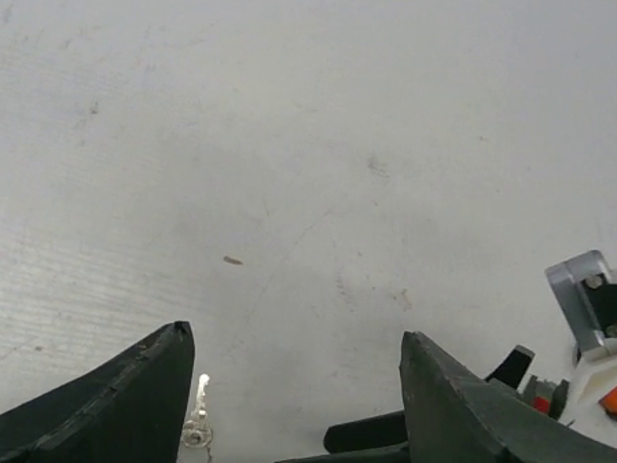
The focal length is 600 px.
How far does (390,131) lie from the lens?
17.66 inches

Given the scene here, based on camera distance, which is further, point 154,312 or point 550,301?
point 550,301

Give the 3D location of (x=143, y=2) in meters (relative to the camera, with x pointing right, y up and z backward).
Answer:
(-0.107, 0.149, -0.398)

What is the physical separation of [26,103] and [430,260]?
0.286 metres

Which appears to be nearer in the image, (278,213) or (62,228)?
(62,228)

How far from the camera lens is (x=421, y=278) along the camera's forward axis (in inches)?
16.98

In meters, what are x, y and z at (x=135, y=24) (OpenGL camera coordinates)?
(-0.112, 0.133, -0.394)

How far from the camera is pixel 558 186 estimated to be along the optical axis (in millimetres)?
500

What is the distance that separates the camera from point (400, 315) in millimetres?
418

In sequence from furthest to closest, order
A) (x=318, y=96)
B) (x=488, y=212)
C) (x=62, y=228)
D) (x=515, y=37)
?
1. (x=515, y=37)
2. (x=488, y=212)
3. (x=318, y=96)
4. (x=62, y=228)

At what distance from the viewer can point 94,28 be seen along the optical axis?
38.3cm

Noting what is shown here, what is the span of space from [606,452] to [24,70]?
0.375m

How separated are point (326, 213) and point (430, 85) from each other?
0.143 meters

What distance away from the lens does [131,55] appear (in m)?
0.388

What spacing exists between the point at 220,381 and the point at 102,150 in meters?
0.159

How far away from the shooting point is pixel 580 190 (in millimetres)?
508

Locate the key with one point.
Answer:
[199, 416]

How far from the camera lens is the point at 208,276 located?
0.375 metres
